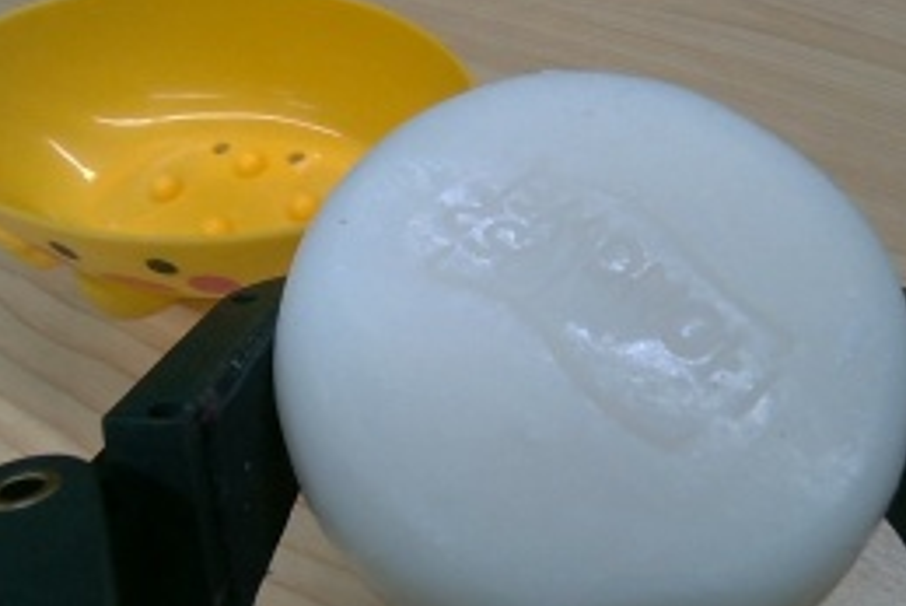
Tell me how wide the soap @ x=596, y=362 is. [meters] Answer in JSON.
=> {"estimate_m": 0.061}
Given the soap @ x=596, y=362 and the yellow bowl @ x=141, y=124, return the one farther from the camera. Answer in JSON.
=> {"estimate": "yellow bowl"}
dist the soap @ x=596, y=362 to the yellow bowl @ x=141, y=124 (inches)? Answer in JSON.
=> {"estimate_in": 6.6}
